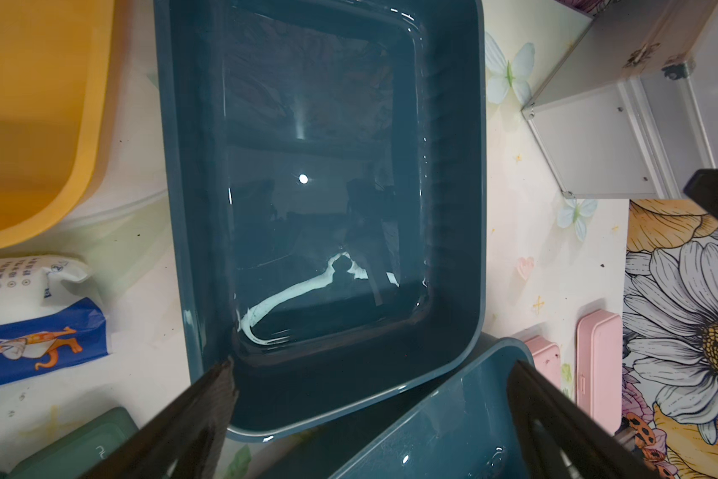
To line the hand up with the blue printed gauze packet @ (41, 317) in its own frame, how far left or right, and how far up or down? Move the gripper 20.4 centimeters left and 4.2 centimeters down.
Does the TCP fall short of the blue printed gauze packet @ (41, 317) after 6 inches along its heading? nope
